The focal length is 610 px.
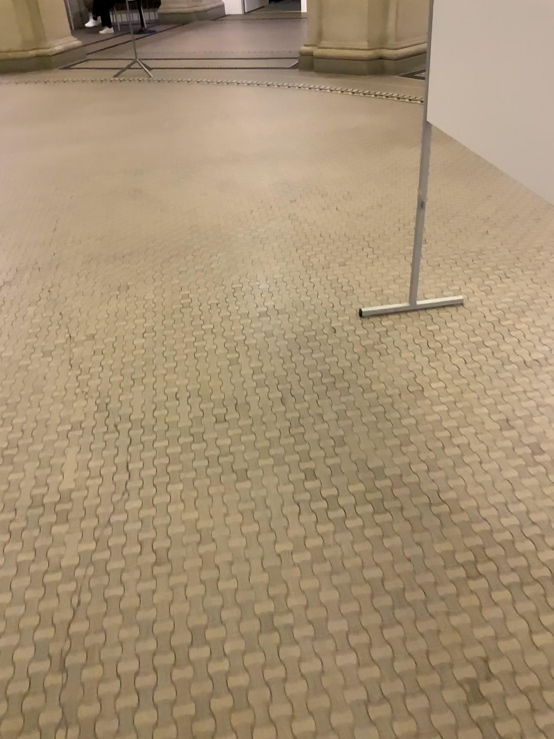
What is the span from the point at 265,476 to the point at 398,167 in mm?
2879

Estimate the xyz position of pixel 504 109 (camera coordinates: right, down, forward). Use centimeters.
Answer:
(57, -62, 152)

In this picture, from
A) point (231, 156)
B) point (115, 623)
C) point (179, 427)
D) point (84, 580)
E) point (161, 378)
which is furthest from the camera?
point (231, 156)

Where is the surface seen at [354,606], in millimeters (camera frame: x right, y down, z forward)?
(185, 570, 1427)

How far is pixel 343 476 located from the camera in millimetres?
1766

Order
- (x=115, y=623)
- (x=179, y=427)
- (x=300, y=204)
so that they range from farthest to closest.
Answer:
1. (x=300, y=204)
2. (x=179, y=427)
3. (x=115, y=623)

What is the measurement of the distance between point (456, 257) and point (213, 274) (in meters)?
1.14

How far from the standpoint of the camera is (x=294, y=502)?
170cm

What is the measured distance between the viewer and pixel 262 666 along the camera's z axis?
4.32 ft

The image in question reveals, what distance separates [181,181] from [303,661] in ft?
10.8

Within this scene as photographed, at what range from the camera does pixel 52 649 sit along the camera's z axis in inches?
54.8

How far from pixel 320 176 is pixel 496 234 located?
1.33 meters

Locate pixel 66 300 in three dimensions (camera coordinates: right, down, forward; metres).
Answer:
(-0.94, -0.28, 2.75)

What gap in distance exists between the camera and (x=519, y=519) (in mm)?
1591

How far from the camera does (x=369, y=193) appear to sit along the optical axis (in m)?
3.64

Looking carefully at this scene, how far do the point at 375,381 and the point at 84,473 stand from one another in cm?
100

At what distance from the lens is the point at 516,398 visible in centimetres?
199

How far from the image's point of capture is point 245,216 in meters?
3.43

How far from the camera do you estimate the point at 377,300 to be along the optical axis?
260cm

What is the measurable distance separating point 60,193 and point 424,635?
3.56 metres

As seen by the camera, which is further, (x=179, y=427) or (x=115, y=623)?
(x=179, y=427)

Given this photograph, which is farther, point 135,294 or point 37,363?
point 135,294

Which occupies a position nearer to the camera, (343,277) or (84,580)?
(84,580)
